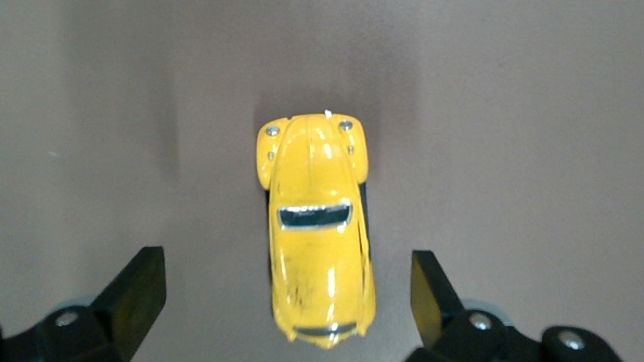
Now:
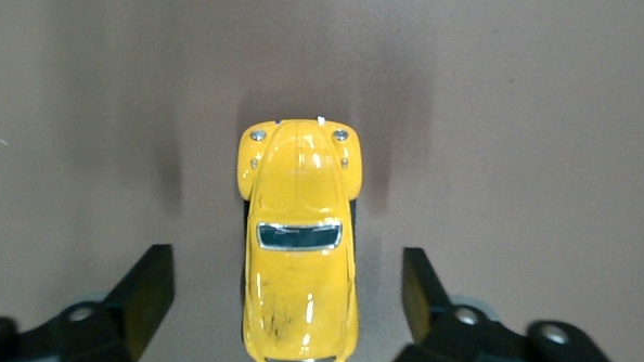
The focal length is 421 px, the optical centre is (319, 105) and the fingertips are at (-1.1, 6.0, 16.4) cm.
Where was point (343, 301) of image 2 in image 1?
[358, 272]
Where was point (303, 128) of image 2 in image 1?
[312, 122]
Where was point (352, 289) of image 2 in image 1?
[367, 262]
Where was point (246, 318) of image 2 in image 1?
[274, 292]
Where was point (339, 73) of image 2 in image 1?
[341, 68]
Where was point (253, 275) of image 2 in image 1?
[277, 253]
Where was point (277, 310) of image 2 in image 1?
[299, 282]
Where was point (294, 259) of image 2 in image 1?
[312, 237]
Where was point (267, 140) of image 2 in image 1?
[281, 134]
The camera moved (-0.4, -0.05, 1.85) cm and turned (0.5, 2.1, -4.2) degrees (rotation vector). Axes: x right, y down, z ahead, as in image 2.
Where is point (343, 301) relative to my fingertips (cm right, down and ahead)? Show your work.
Match in image 1: (358, 272)
Lens distortion: small
With the camera's turn undone = (358, 272) rotated by (-0.5, -2.1, 4.2) degrees = (330, 278)
Disparity in y = 278 - 301 = -23 px
Pixels from centre = 278 - 105 = 173 px
Depth = (focal length * move down - pixels from centre * move ahead) / disparity = (421 * (-0.05) - 173 * 1.85) / (-23) = (-21.05 - 320.05) / (-23) = -341.1 / (-23) = 14.8 cm
Right of the camera = (x - centre x) * depth / focal length = (343 - 319) * 14.8 / 421 = 0.8 cm
Down from the camera = (y - centre y) * depth / focal length = (301 - 105) * 14.8 / 421 = 6.9 cm
From the fingertips = (right, down, depth) - fingertips = (0.8, 6.9, 14.8) - (-1.1, 6.0, 16.4) = (1.9, 0.9, -1.6) cm
If I closed now, would that point be between the fingertips? yes
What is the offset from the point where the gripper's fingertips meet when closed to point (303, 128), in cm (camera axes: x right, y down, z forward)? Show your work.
Match in image 1: (312, 122)
Lens distortion: small
With the camera's turn undone = (312, 122) rotated by (-0.5, -2.1, 4.2) degrees = (295, 125)
Disparity in x = 295 - 303 = -8 px, too small to triangulate
Estimated depth: about 15.4 cm
Right of the camera = (x - centre x) * depth / focal length = (303 - 319) * 15.4 / 421 = -0.6 cm
Down from the camera = (y - centre y) * depth / focal length = (128 - 105) * 15.4 / 421 = 0.8 cm
From the fingertips = (right, down, depth) - fingertips = (-0.6, 0.8, 15.4) - (-1.1, 6.0, 16.4) = (0.5, -5.2, -1.0) cm
If I closed now, would that point be between the fingertips? no
